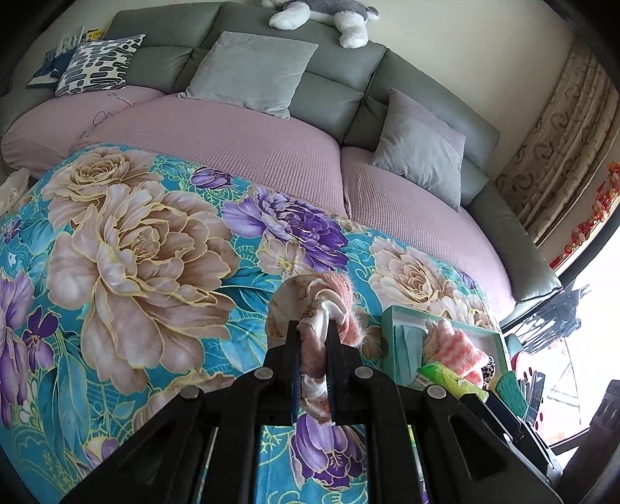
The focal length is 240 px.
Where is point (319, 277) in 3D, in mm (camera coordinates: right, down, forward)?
(6, 6, 126)

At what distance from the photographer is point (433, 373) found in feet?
0.524

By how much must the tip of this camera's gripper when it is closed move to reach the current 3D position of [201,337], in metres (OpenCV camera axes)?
(-0.106, 0.035, 0.081)

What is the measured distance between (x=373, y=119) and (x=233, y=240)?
829 mm

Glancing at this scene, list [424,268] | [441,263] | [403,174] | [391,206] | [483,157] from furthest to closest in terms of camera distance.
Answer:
[483,157] → [403,174] → [391,206] → [441,263] → [424,268]

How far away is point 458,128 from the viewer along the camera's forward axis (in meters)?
0.812

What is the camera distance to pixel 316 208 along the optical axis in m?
0.424

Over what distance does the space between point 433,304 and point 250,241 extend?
12.77 inches

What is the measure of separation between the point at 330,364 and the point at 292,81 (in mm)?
885

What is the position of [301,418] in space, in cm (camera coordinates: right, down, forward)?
(-0.8, 14.9, 20.1)

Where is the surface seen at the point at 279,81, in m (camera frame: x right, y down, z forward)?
(-0.100, -0.626, 0.621)

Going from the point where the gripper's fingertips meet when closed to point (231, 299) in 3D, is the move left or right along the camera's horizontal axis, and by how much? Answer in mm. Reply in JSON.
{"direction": "left", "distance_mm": 85}

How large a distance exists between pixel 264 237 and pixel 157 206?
0.544ft

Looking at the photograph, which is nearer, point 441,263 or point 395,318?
point 395,318

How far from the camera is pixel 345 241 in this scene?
389 millimetres

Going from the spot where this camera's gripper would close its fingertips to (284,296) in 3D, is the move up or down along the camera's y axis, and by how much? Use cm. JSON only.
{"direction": "up", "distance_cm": 2.0}

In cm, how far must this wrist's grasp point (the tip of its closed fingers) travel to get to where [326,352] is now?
3.5

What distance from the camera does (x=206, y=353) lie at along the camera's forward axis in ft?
0.672

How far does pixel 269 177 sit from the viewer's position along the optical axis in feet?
1.458

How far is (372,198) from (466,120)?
841 millimetres

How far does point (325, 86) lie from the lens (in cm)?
73.8

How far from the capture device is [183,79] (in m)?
0.667

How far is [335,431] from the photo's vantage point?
0.665 feet

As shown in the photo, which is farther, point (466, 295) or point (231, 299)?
point (466, 295)

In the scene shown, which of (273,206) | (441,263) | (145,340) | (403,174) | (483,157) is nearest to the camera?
(145,340)

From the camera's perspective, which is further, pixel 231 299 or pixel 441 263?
pixel 441 263

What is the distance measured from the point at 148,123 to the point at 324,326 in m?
0.640
